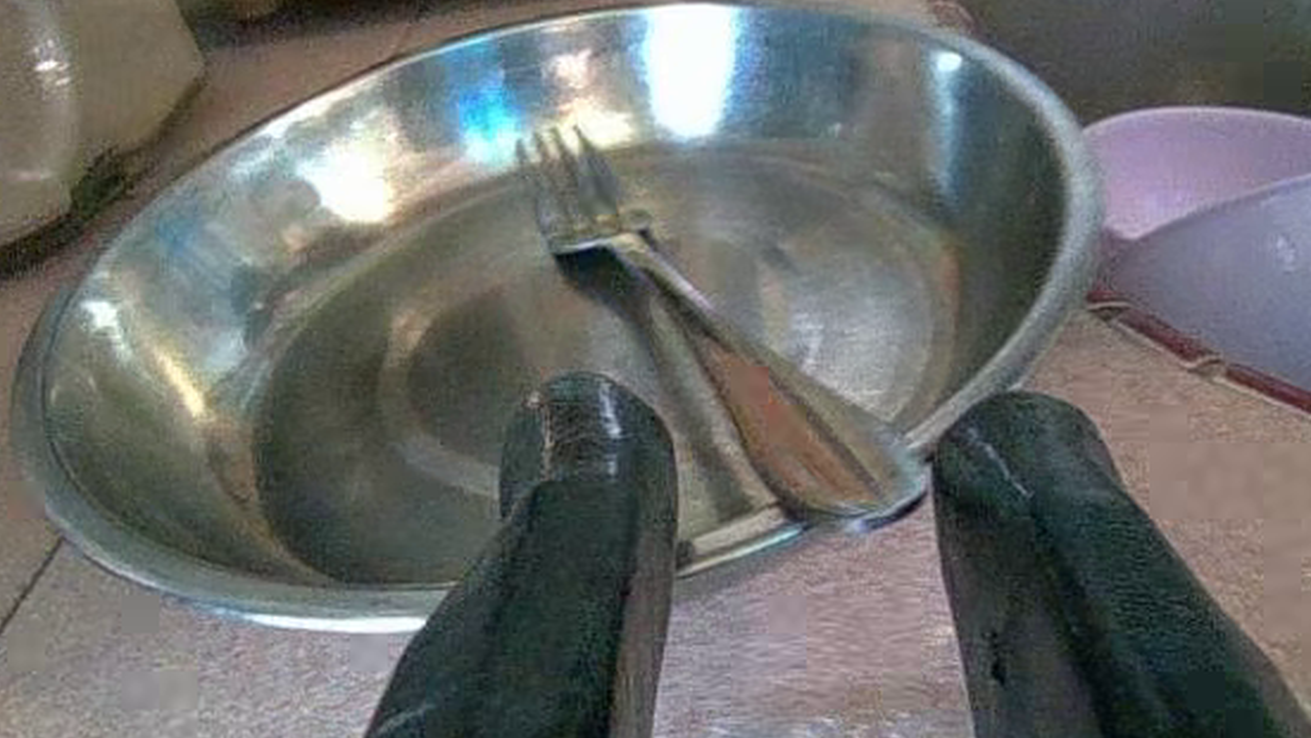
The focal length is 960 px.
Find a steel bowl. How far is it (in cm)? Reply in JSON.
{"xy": [267, 398], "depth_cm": 18.4}
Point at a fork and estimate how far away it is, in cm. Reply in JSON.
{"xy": [829, 458], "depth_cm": 12.3}
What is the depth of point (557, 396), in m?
0.101
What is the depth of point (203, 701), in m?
0.144
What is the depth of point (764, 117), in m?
0.223
